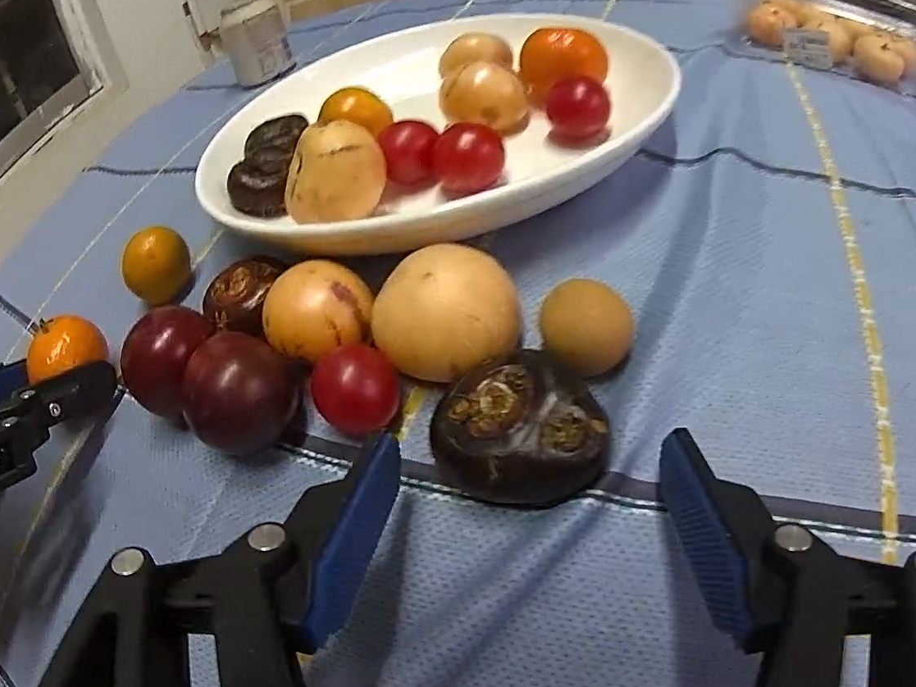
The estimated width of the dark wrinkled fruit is 43 mm.
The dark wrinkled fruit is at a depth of 120 mm.
